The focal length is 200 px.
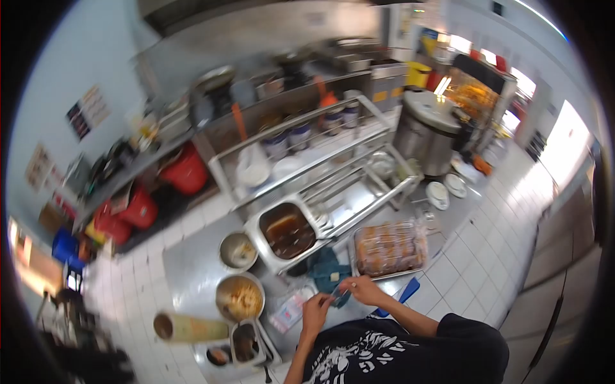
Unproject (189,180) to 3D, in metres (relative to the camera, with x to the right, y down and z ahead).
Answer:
(-1.175, -0.168, 1.710)

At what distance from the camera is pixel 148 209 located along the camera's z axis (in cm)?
154.9

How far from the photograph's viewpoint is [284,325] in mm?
571

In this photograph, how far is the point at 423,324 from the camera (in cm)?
33.2

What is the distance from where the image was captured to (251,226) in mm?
537

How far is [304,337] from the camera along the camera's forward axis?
17.39 inches

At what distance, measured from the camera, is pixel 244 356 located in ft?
1.39

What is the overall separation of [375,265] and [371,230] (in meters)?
0.15

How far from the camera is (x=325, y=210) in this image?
860 mm

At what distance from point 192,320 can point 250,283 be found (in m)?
0.30

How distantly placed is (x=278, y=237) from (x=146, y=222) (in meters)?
1.92

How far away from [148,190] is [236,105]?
3.976 feet

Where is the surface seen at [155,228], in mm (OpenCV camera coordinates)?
(-1710, 359, 1708)

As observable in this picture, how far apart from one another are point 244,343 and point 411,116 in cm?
114.6

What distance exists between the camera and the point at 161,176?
1.50 m

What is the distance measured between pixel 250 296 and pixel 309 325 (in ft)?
0.99

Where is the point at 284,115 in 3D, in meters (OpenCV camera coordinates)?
(-0.246, -0.884, 1.991)

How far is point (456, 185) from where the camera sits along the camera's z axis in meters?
0.84
